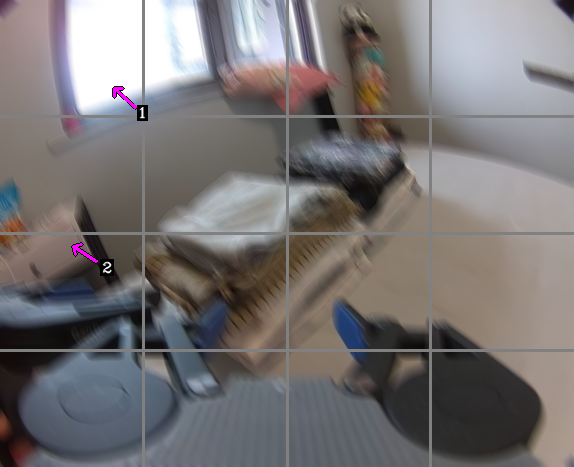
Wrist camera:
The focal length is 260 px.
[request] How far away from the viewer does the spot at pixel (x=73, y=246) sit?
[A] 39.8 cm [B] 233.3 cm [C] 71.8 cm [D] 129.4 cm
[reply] C
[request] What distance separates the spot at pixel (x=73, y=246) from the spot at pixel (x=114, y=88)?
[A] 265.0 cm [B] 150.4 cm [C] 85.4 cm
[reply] C
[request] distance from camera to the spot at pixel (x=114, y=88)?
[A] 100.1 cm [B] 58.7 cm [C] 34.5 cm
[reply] A
